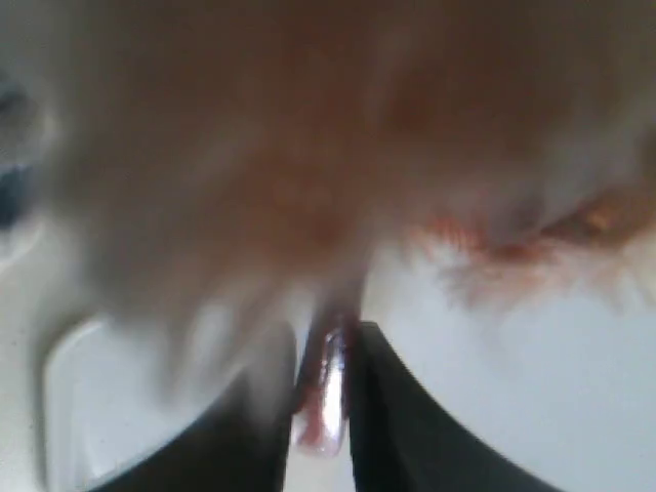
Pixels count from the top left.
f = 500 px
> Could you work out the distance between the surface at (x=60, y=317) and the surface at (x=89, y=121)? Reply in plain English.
The distance of the surface at (x=60, y=317) from the surface at (x=89, y=121) is about 4.7 in.
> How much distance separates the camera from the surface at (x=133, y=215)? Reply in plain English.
The range from the camera to the surface at (x=133, y=215) is 11.7 in.
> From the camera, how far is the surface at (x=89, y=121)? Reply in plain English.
In this image, the depth of the surface at (x=89, y=121) is roughly 9.9 in.
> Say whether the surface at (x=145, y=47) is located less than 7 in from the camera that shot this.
No.
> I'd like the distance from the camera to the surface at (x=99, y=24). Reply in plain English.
The camera is separated from the surface at (x=99, y=24) by 9.1 in.
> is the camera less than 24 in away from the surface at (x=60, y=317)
Yes.
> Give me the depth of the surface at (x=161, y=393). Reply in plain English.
The distance between the lens and the surface at (x=161, y=393) is 15.6 in.
